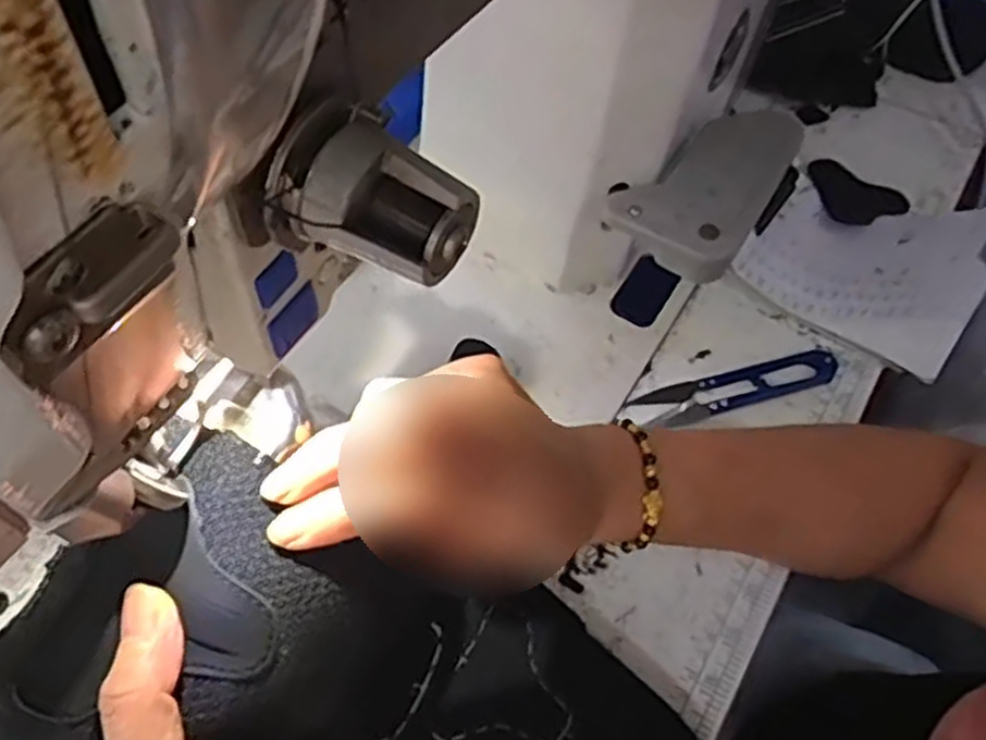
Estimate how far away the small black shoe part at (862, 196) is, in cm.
53.7
